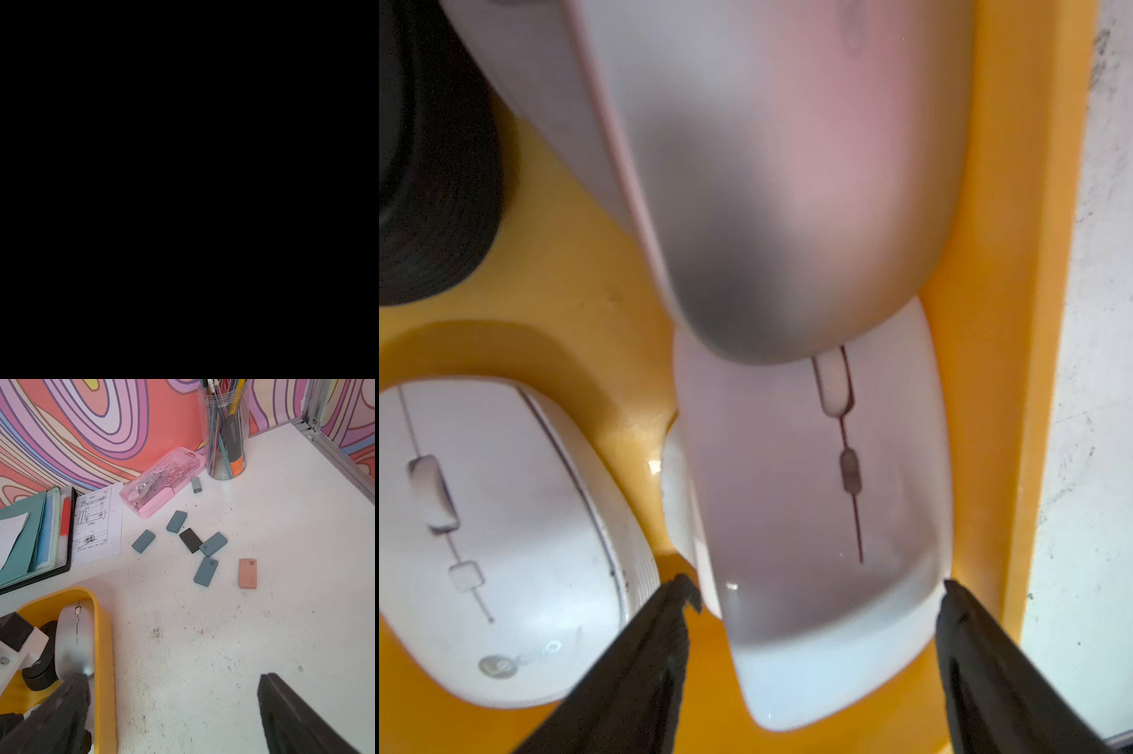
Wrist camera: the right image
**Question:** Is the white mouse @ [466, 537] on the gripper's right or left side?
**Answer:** Left

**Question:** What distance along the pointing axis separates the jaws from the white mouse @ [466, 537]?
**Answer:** Approximately 1.3 cm

